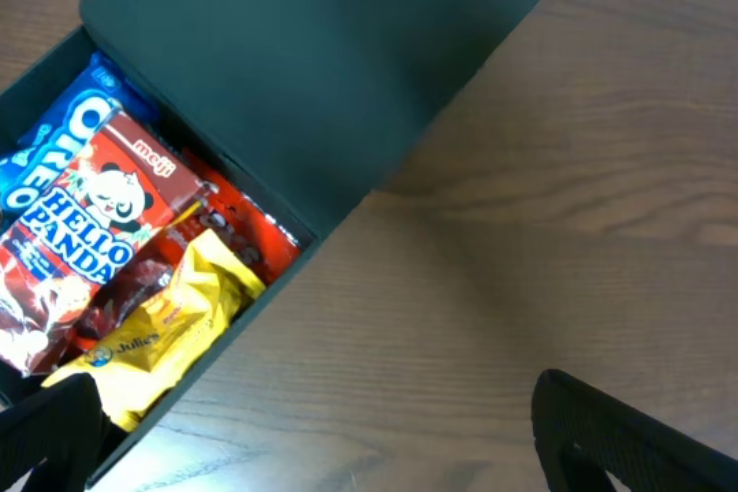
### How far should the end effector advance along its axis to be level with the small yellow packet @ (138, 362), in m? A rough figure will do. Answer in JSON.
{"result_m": 0.11}

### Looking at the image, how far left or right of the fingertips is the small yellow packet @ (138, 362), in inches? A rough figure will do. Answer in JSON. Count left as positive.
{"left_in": 4}

